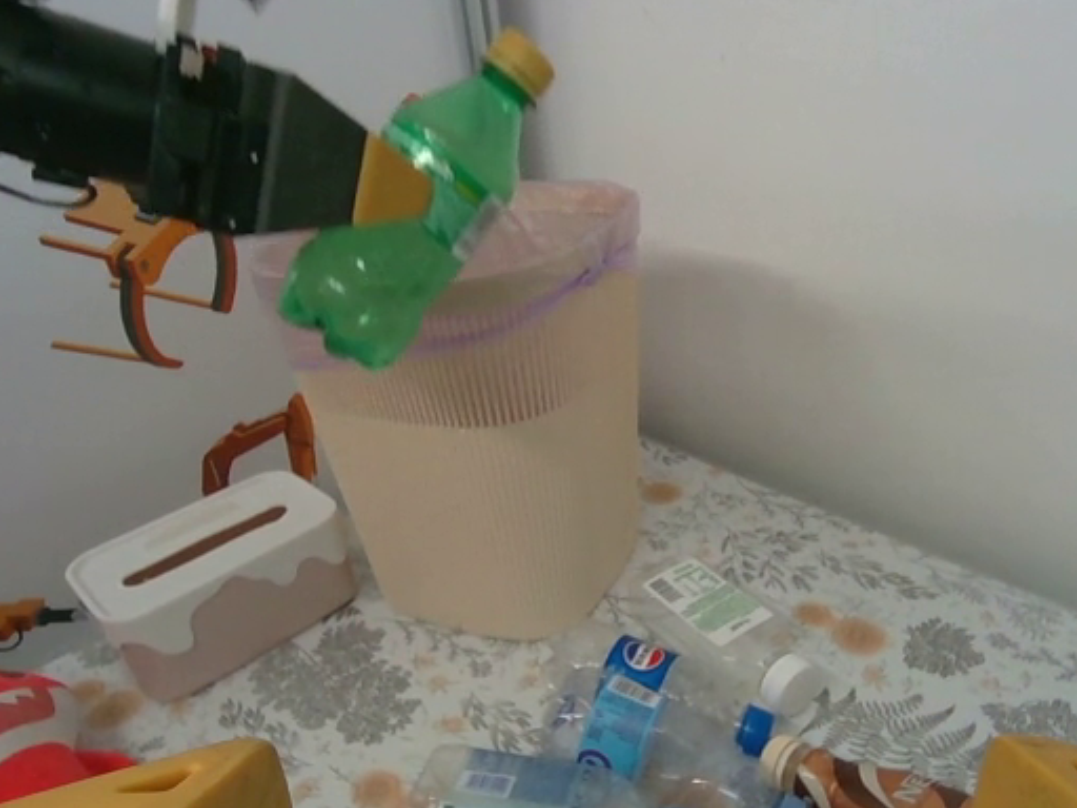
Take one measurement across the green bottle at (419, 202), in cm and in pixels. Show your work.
Actual size ~ 16.1 cm
Opposite edges: (324, 340), (530, 43)
Size in the image = sqrt((530 - 324)**2 + (340 - 43)**2) = 361 px
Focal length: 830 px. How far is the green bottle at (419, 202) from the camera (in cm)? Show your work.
Depth = focal length * actual size / size in the image = 830 * 16.1 / 361 = 37.0 cm
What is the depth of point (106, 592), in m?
0.606
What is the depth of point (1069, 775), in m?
0.079
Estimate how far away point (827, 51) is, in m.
0.649
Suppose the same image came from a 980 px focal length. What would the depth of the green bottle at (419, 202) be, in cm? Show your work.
Depth = focal length * actual size / size in the image = 980 * 16.1 / 361 = 43.7 cm
